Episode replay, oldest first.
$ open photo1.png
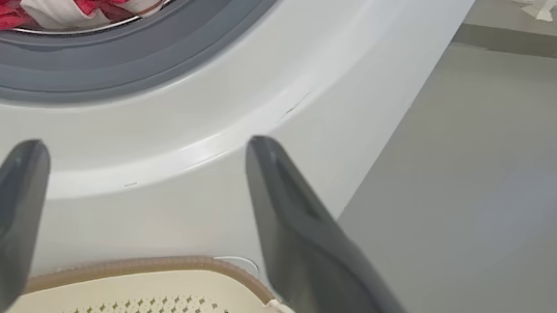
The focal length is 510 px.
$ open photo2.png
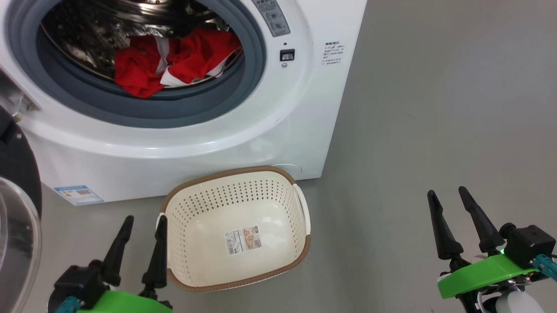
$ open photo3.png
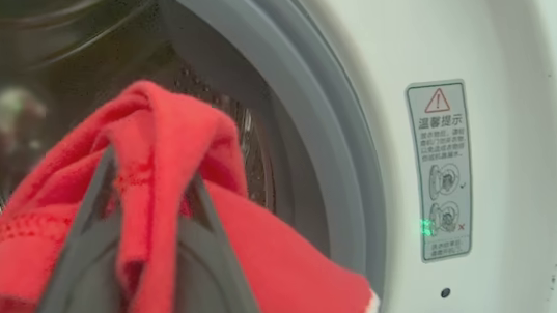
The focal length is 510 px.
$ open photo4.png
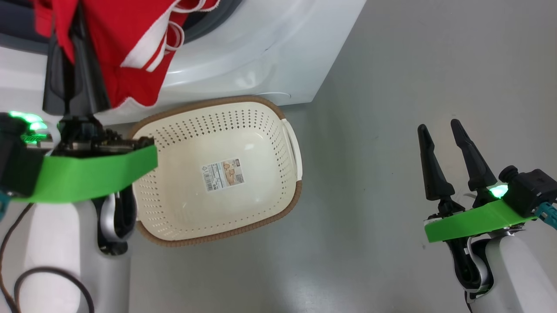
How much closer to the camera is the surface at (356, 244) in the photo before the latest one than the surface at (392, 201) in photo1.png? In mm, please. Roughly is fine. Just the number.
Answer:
636
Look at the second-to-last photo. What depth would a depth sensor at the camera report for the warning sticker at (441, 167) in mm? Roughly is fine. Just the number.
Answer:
222
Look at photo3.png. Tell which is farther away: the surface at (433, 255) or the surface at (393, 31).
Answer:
surface at (433, 255)
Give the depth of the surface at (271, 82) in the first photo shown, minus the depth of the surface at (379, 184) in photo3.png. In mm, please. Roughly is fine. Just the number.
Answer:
174
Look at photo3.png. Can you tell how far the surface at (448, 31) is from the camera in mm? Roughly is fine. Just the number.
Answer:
198
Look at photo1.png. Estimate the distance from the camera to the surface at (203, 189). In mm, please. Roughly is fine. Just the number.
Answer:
422
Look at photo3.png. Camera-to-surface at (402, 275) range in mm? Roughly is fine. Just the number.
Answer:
235
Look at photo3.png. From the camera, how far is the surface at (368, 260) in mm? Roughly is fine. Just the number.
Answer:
224
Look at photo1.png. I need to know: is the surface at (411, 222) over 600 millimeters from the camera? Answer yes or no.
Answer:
yes
